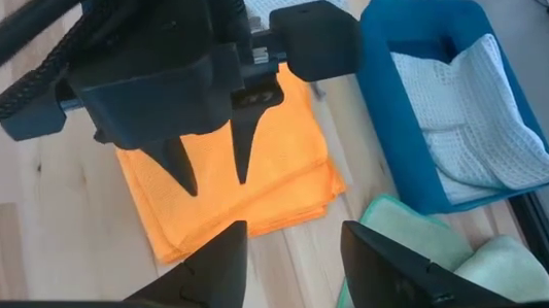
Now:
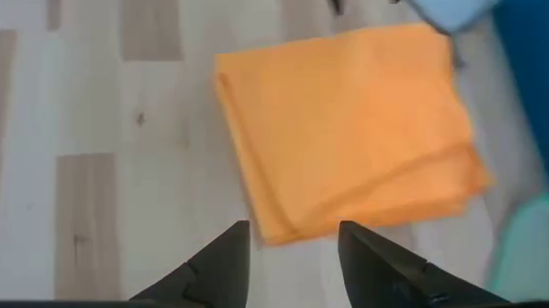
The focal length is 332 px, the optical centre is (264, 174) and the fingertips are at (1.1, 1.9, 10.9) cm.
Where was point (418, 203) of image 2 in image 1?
[286, 212]
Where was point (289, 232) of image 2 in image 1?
[175, 251]
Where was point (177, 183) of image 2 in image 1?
[78, 221]
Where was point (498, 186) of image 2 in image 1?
[354, 187]
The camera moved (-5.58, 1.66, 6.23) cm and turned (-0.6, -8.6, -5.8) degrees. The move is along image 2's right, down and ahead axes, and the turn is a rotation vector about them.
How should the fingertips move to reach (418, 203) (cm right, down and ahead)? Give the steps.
Same point in image 1: (286, 212)
Lens distortion: small
Corrected for the turn = (286, 212) rotated by (0.6, 8.6, 5.8) degrees = (333, 214)
Shift in x = 333 - 418 = -85 px
Pixels from centre = 333 - 264 = 69 px
Depth = (focal length * move right - pixels from centre * move ahead) / shift = (332 * (-5.58) - 69 * 6.23) / (-85) = (-1852.56 - 429.87) / (-85) = -2282.43 / (-85) = 26.9 cm
Right of the camera = (x - centre x) * depth / focal length = (418 - 264) * 26.9 / 332 = 12.5 cm
Down from the camera = (y - centre y) * depth / focal length = (203 - 174) * 26.9 / 332 = 2.3 cm
Offset = (right, down, depth) - fingertips = (12.5, 2.3, 26.9) - (1.1, 1.9, 10.9) = (11.4, 0.4, 16.0) cm
Between the fingers? no
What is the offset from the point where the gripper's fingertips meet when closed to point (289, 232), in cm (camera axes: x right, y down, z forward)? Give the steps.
Same point in image 1: (175, 251)
Lens distortion: small
Corrected for the turn = (175, 251) rotated by (0.6, 8.6, 5.8) degrees = (220, 239)
Shift in x = 220 - 289 = -69 px
Pixels from centre = 220 - 264 = -44 px
Depth = (focal length * move right - pixels from centre * move ahead) / shift = (332 * (-5.58) - (-44) * 6.23) / (-69) = (-1852.56 - (-274.12)) / (-69) = -1578.44 / (-69) = 22.9 cm
Right of the camera = (x - centre x) * depth / focal length = (289 - 264) * 22.9 / 332 = 1.7 cm
Down from the camera = (y - centre y) * depth / focal length = (232 - 174) * 22.9 / 332 = 4.0 cm
Offset = (right, down, depth) - fingertips = (1.7, 4.0, 22.9) - (1.1, 1.9, 10.9) = (0.6, 2.1, 12.0) cm
Between the fingers? no
